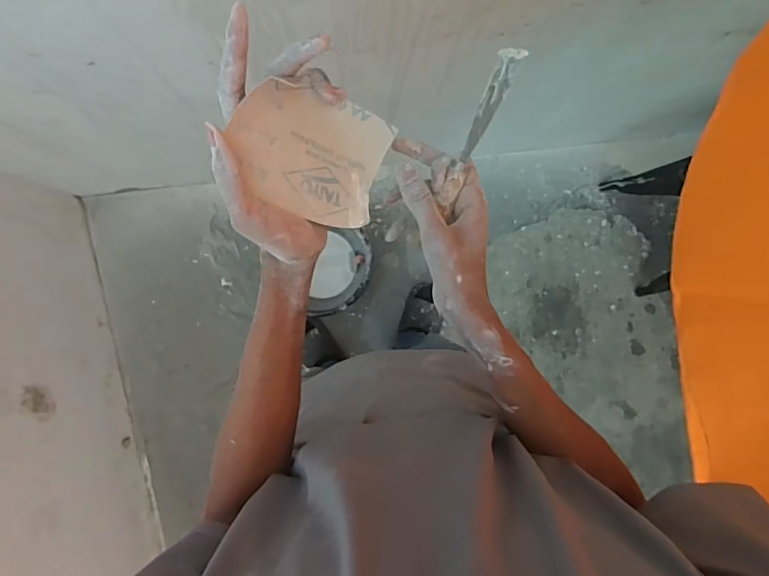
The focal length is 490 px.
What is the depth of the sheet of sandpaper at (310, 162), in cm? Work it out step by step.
Edges: (226, 126), (376, 177)
Actual span ≈ 11.8 cm
Span in the image = √((376 - 226)² + (177 - 126)²) = 158 px
Depth = focal length · actual span / span in the image = 490 · 11.8 / 158 = 36.6 cm
